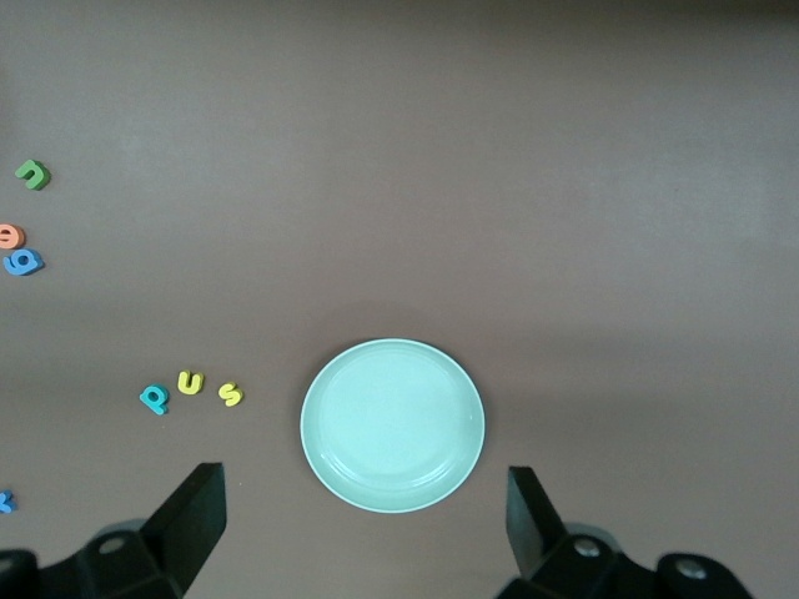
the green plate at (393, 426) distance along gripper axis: 36 centimetres
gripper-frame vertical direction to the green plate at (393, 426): down
